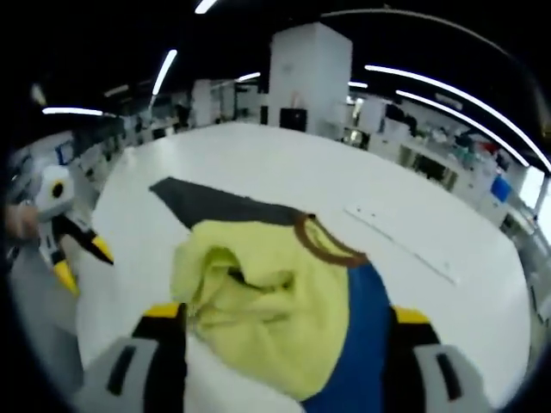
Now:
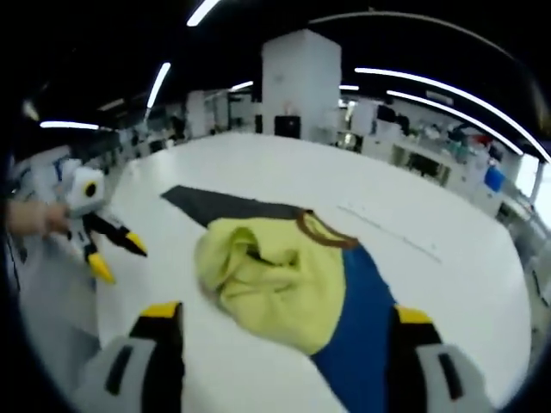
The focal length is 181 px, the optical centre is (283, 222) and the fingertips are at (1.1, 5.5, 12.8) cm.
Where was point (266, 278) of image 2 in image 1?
[250, 308]
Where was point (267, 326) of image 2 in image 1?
[251, 364]
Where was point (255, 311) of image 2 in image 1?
[237, 345]
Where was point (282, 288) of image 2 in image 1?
[271, 319]
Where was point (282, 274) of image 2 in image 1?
[272, 303]
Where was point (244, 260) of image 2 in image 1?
[225, 283]
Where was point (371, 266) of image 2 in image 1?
[380, 288]
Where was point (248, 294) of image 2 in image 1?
[229, 325]
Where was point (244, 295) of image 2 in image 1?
[224, 326]
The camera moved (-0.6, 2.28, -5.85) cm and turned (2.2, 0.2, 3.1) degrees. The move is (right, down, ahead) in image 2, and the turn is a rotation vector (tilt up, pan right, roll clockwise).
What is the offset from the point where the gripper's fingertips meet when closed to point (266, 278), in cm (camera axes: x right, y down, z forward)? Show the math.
Same point in image 1: (250, 308)
Lens distortion: too large to triangulate
Estimated depth: about 21.9 cm
Right of the camera: about -2.1 cm
Down from the camera: about 7.1 cm
From the fingertips = (right, down, depth) - fingertips = (-2.1, 7.1, 21.9) - (1.1, 5.5, 12.8) = (-3.2, 1.6, 9.1) cm
Is that point where the fingertips would close? no
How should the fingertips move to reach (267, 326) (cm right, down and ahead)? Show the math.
Same point in image 1: (251, 364)
Lens distortion: too large to triangulate
Estimated depth: about 19.1 cm
Right of the camera: about -1.9 cm
Down from the camera: about 12.5 cm
From the fingertips = (right, down, depth) - fingertips = (-1.9, 12.5, 19.1) - (1.1, 5.5, 12.8) = (-3.0, 7.0, 6.3) cm
Is that point where the fingertips would close? no
